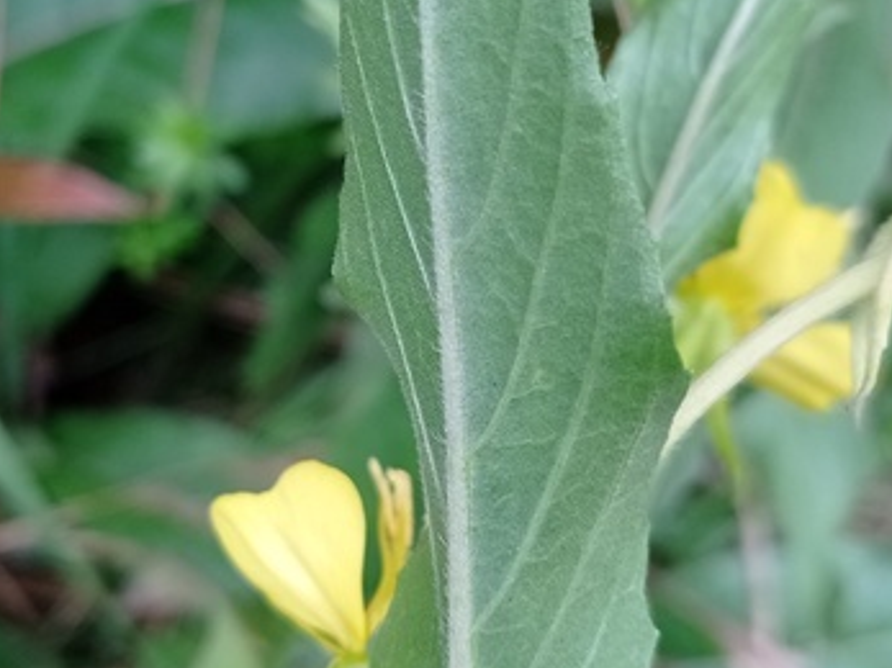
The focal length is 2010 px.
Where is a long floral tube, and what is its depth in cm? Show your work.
Pixel: (772, 342)
Endpoints: (667, 435), (875, 260)
Span in pixels = √((875 − 667)² + (435 − 260)²) = 272 px
Real span ≈ 2.2 cm
Distance = focal length × real span / span in pixels = 2010 × 2.2 / 272 = 16.3 cm
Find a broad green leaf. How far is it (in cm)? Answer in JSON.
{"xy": [739, 16], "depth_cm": 20.5}
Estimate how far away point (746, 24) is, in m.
0.204
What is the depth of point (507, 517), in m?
0.161
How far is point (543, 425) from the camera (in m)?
0.158
